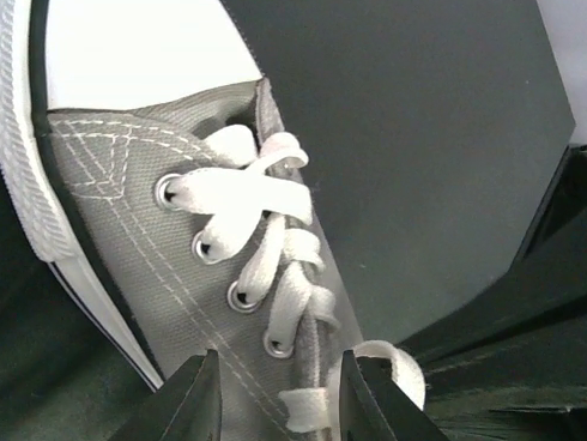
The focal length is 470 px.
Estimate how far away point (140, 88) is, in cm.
11.5
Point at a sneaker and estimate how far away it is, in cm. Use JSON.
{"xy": [151, 163], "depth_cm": 11.1}
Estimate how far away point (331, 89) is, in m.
0.23
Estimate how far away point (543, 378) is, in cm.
9.4
